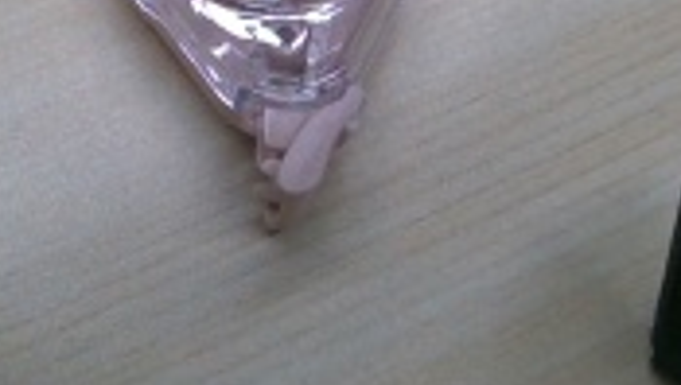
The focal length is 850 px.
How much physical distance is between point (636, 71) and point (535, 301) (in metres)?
0.04

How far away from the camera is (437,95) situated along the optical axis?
0.12 metres

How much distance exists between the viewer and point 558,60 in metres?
0.12

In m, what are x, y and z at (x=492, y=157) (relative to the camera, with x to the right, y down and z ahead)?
(0.018, -0.005, 0.113)

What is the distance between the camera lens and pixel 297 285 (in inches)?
4.02

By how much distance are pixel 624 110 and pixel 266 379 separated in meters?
0.06

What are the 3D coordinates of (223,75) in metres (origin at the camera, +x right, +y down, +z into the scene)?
(-0.015, -0.015, 0.104)

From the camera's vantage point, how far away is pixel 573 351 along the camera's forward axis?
0.10 metres

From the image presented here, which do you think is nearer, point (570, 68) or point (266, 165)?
point (266, 165)

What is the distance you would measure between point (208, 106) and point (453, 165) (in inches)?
1.26

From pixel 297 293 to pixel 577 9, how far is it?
2.27 inches

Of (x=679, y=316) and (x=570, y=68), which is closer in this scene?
(x=679, y=316)

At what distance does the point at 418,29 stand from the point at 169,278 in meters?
0.05

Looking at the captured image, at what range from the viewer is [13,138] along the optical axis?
0.10m

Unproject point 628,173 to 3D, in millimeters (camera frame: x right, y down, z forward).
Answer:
(35, -3, 115)

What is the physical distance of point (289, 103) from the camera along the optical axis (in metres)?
0.10

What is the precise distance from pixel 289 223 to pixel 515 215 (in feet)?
0.09

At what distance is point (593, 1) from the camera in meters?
0.12

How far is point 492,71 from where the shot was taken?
0.387 feet

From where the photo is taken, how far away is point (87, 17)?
0.11 metres
